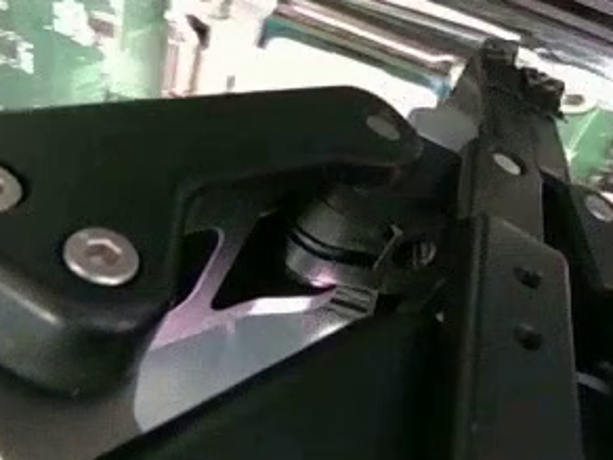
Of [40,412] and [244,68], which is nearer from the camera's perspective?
[40,412]

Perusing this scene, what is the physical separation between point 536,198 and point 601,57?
0.214 feet

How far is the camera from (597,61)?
165 mm

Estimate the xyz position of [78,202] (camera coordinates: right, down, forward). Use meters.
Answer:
(-0.021, -0.003, 0.081)

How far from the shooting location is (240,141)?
9.7 cm

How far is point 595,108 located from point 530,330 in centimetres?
10.9

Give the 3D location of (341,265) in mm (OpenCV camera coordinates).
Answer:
(5, 5, 110)

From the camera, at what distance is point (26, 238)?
7.5cm

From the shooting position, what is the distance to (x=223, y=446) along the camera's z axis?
0.068 m

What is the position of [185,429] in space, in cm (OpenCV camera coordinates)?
(-0.9, 1.5, 6.8)

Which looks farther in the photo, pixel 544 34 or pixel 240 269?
pixel 544 34

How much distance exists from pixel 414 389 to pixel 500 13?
104mm

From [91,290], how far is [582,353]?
2.29 inches

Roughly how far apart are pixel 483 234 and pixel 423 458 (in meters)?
0.031

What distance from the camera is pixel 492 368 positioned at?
0.245ft

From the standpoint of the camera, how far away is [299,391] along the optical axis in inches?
2.94

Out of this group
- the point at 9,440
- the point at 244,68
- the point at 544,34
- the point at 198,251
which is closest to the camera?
the point at 9,440

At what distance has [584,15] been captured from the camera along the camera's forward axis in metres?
0.156

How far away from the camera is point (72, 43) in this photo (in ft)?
0.670

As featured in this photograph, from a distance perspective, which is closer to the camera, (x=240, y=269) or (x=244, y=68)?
(x=240, y=269)

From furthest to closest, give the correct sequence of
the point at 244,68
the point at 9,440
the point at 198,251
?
the point at 244,68 → the point at 198,251 → the point at 9,440

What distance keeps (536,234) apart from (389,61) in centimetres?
7.9

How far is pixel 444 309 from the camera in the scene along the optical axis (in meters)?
0.087
